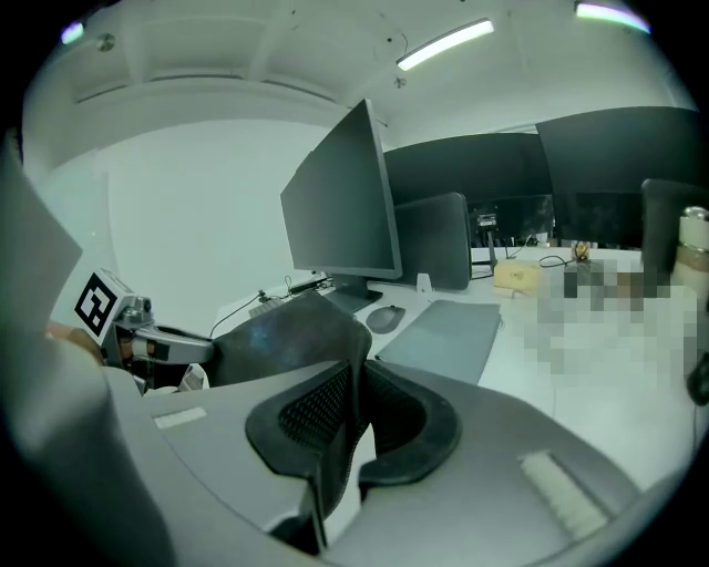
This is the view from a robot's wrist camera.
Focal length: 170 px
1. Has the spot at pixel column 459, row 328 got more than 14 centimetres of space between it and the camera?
Yep
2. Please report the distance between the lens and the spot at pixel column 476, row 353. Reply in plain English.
It's 19.5 centimetres away.
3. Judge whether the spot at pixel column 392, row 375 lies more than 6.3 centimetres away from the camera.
Yep
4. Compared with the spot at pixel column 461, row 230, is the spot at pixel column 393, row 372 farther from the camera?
Nope
